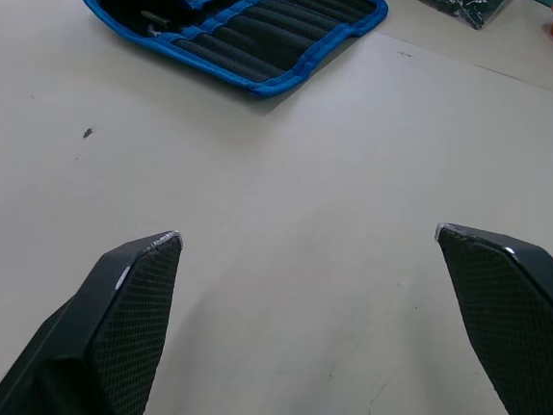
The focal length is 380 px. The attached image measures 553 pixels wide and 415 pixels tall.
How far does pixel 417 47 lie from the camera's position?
0.847 feet

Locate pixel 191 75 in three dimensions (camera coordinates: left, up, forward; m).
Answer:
(0.048, 0.073, 0.211)

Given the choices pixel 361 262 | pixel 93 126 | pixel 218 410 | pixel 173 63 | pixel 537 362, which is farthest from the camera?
pixel 173 63

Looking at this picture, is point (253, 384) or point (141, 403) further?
point (253, 384)

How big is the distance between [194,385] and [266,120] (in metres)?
0.125

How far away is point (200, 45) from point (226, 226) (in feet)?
0.431

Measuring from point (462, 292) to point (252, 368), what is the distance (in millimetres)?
61

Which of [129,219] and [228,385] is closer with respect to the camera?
[228,385]

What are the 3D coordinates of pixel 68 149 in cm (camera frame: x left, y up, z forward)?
(9.0, 2.5, 16.2)

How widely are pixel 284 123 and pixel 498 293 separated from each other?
0.131 metres

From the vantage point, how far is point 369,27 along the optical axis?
0.874ft

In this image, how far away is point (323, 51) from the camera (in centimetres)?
23.3

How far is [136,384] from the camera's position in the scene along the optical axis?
2.73 inches

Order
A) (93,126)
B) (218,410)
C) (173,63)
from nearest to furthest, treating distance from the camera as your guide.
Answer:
(218,410), (93,126), (173,63)

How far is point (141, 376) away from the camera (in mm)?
72

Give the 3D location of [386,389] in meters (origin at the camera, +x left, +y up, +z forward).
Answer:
(-0.032, -0.053, 0.109)

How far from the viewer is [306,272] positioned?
0.433 feet

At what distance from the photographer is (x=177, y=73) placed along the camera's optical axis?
210mm

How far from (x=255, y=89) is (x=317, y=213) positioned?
0.080 metres

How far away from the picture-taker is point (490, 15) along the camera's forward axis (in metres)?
0.316

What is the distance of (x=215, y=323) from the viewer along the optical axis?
0.386 ft

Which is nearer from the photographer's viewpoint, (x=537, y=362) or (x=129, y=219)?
(x=537, y=362)

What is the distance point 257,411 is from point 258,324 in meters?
0.025
